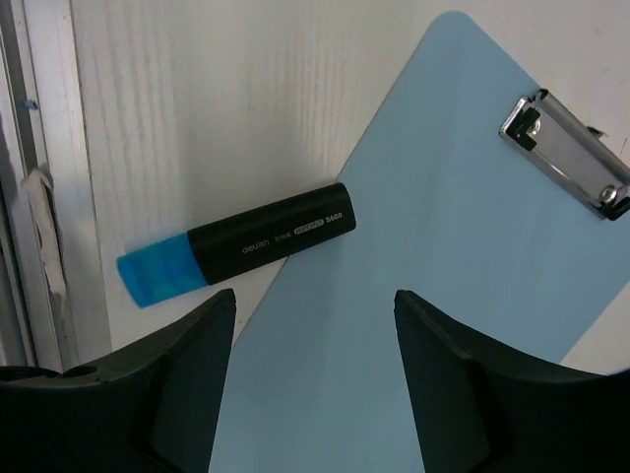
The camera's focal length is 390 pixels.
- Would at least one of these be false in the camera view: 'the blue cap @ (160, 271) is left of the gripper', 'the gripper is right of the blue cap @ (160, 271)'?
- No.
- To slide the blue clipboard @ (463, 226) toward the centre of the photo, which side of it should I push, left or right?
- Right.
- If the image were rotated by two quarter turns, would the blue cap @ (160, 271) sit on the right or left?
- Right.
